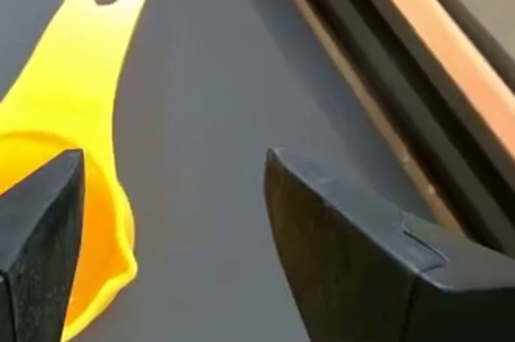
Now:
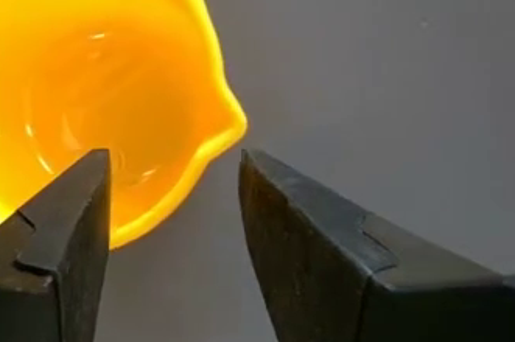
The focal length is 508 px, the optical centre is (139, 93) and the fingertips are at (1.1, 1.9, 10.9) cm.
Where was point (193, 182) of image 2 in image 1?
[102, 309]
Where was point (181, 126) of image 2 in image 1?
[94, 267]
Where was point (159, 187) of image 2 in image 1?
[78, 309]
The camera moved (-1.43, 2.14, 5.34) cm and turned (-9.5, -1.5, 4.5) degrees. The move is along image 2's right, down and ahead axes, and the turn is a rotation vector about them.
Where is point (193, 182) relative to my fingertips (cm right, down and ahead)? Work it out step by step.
In image 1: (102, 309)
Lens distortion: small
Without the rotation = (102, 309) rotated by (9.5, 1.5, -4.5) degrees = (130, 217)
Disparity in x = 130 - 193 = -63 px
Pixels from centre = 130 - 139 = -9 px
Depth = (focal length * move right - pixels from centre * move ahead) / disparity = (508 * (-1.43) - (-9) * 5.34) / (-63) = (-726.44 - (-48.06)) / (-63) = -678.38 / (-63) = 10.8 cm
Right of the camera = (x - centre x) * depth / focal length = (193 - 139) * 10.8 / 508 = 1.1 cm
Down from the camera = (y - centre y) * depth / focal length = (182 - 93) * 10.8 / 508 = 1.9 cm
Offset = (right, down, depth) - fingertips = (1.1, 1.9, 10.8) - (1.1, 1.9, 10.9) = (0.0, 0.0, -0.1) cm
Between the fingers? yes
